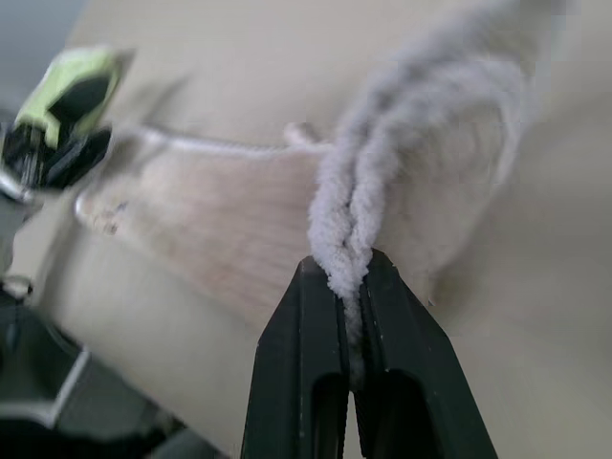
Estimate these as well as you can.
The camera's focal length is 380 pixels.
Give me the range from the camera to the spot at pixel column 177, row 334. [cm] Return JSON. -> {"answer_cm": 25.5}
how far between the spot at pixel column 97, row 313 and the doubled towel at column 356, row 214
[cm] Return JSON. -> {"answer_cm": 31.8}
